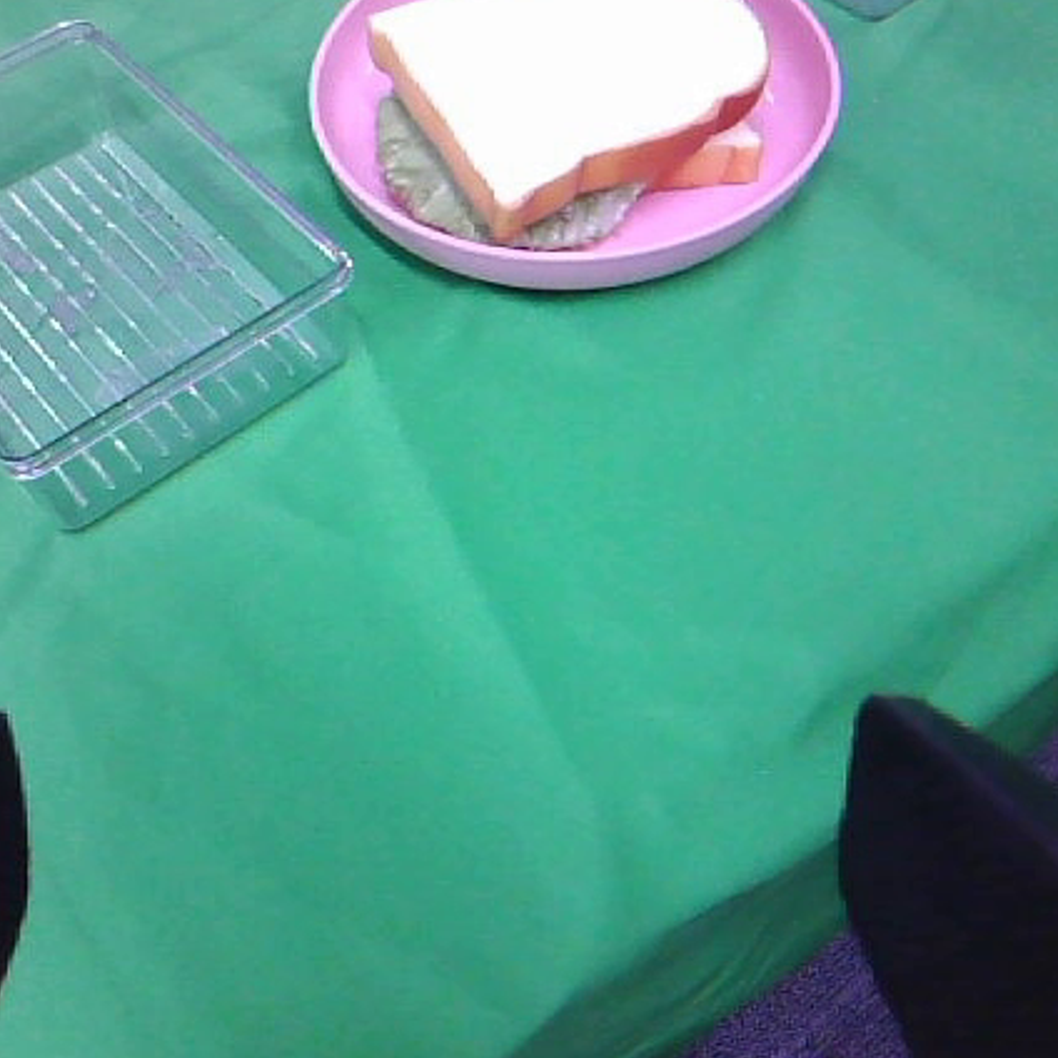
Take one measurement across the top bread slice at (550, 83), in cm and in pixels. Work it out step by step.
Real size ≈ 13.7 cm
Opposite edges: (425, 132), (749, 8)
Size in the image = √((749 − 425)² + (132 − 8)²) = 347 px
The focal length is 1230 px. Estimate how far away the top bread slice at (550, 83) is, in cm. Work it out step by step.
Distance = focal length × real size ÷ size in the image = 1230 × 13.7 ÷ 347 = 48.6 cm
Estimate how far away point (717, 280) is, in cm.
46.6
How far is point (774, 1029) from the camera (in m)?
1.090
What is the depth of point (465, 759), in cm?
36.4
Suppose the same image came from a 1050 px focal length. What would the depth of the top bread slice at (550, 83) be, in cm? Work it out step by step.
Distance = focal length × real size ÷ size in the image = 1050 × 13.7 ÷ 347 = 41.5 cm
